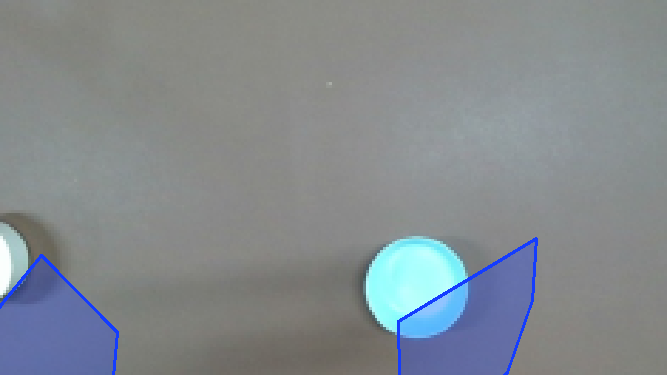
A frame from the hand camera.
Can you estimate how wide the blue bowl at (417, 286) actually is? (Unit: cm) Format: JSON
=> {"answer_cm": 12.6}
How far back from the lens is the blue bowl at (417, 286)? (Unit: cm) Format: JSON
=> {"answer_cm": 61.5}
